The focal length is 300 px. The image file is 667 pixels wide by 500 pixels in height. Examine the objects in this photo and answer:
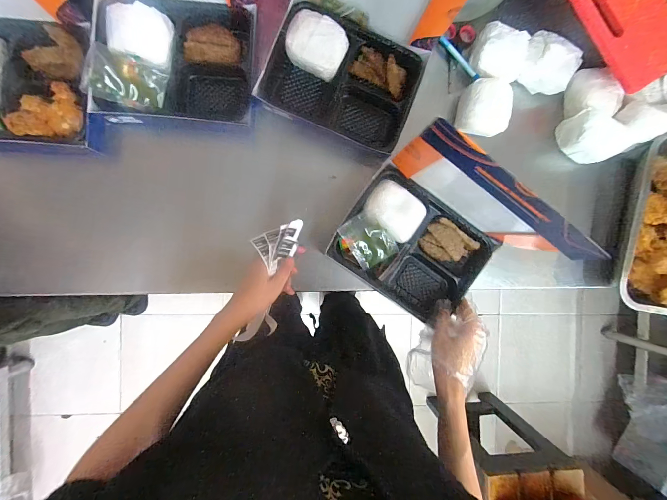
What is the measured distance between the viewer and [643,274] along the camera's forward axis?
0.493 m

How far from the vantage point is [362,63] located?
1.499ft

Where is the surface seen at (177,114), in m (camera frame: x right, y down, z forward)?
(-0.232, -0.201, 0.447)

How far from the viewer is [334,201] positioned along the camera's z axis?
0.492 m

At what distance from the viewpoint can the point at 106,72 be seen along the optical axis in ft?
1.336

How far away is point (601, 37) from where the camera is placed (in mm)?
425

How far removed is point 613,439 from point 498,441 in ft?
1.376

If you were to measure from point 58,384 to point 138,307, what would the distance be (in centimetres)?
41.6

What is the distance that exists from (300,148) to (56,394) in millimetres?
1407

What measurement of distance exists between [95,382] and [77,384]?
0.055 meters

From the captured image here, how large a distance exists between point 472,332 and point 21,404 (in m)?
1.584

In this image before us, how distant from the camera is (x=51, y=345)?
1121 mm

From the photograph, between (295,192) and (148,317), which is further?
(148,317)

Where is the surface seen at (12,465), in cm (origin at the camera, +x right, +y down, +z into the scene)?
(-113.9, 76.4, 107.3)

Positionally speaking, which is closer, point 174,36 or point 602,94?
point 174,36

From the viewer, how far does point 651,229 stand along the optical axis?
494 millimetres

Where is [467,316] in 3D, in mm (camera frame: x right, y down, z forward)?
(194, 96, 443)

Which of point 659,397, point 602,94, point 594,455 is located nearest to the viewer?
point 602,94

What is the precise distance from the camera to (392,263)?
473 mm

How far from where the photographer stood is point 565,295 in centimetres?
141.7

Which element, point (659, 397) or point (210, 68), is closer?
point (210, 68)

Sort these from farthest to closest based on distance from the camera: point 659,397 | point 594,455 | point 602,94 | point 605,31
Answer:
1. point 594,455
2. point 659,397
3. point 602,94
4. point 605,31

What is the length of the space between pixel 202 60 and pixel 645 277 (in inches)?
30.11
